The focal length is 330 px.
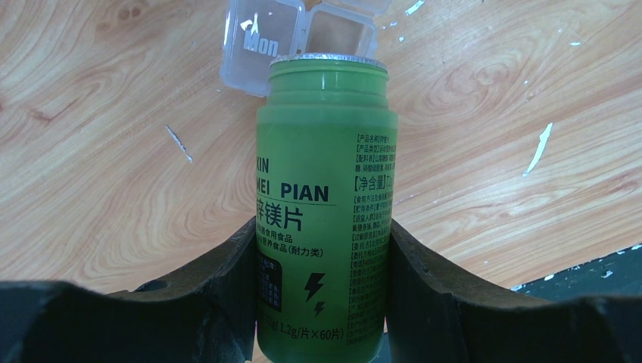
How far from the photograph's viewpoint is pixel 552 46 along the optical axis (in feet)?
0.498

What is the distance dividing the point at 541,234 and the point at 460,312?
0.638ft

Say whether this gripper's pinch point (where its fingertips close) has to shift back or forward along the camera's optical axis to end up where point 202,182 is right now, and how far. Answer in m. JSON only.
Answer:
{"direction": "forward", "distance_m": 0.036}

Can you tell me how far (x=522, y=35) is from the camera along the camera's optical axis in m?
0.149

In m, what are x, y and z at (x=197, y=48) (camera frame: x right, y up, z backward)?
(-0.058, 0.062, -0.147)

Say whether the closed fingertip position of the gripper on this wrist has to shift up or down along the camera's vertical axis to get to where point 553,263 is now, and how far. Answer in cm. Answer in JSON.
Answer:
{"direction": "down", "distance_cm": 3.9}

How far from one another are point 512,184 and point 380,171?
0.428 ft

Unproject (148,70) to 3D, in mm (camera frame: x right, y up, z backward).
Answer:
(-84, 53, -152)

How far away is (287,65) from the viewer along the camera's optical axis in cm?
9.9

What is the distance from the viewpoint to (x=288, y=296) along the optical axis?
0.103m

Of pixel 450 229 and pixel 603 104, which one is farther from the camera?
pixel 450 229

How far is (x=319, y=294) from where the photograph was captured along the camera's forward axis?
10.1cm

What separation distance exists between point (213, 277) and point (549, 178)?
7.76 inches

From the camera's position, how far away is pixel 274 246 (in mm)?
104

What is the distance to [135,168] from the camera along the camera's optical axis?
0.587 ft

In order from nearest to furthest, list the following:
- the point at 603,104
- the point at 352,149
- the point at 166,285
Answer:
the point at 166,285
the point at 352,149
the point at 603,104

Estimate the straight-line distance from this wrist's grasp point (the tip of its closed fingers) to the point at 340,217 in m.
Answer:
0.052

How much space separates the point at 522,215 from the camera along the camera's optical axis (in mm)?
206

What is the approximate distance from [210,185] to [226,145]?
0.028 metres

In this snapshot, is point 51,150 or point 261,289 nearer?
point 261,289

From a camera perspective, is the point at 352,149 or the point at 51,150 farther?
the point at 51,150

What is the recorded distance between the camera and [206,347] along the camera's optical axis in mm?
67

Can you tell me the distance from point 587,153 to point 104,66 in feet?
0.836

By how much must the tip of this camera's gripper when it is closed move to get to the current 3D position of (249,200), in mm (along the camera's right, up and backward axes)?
(-44, 8, -44)

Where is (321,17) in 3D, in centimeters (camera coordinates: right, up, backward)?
(-0.2, 7.3, -14.2)

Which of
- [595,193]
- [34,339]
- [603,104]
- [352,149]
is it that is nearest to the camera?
[34,339]

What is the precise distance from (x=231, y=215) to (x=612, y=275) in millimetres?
278
